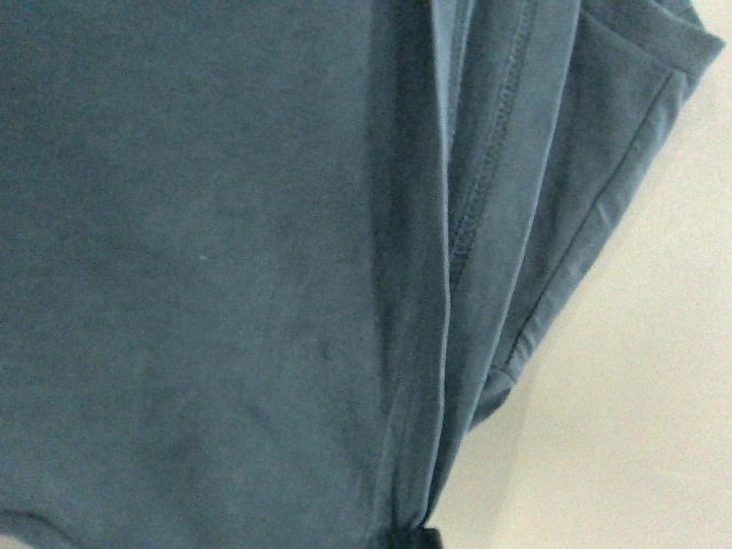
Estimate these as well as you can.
1. What's the length of the vector from the spot at column 695, row 73 to the spot at column 331, row 296?
[A] 0.24 m
[B] 0.36 m
[C] 0.11 m
[D] 0.16 m
D
2. What is the depth value of the spot at column 180, row 466?
[A] 0.05 m
[B] 0.17 m
[C] 0.03 m
[D] 0.10 m
B
3. Please estimate how far the spot at column 180, row 466 lies from the spot at column 477, row 416.
[A] 0.10 m
[B] 0.07 m
[C] 0.03 m
[D] 0.05 m
A
